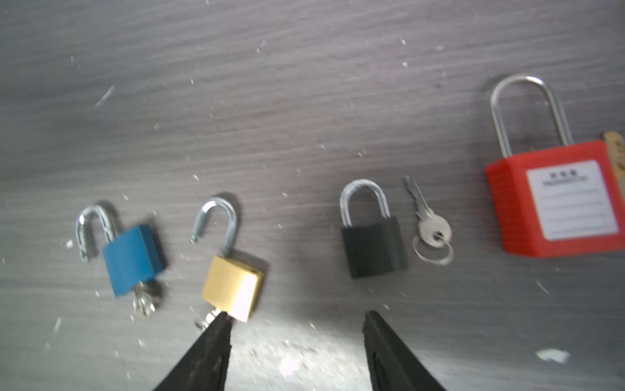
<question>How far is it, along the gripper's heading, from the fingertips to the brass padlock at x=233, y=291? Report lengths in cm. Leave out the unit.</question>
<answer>3.5</answer>
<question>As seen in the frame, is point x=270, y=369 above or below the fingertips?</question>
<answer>below</answer>
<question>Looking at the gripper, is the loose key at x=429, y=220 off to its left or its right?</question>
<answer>right</answer>
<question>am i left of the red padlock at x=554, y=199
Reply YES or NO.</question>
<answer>YES</answer>
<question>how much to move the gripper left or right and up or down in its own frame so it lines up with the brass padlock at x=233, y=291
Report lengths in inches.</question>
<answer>left 1.5, down 0.8</answer>
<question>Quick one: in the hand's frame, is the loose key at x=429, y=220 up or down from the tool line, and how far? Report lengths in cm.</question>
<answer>up 2.0</answer>
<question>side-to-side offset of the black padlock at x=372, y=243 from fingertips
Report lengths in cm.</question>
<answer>right 4.2</answer>
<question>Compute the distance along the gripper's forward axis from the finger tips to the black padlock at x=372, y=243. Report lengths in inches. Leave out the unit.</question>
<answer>1.3</answer>
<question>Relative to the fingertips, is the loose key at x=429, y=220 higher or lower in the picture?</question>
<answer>higher</answer>
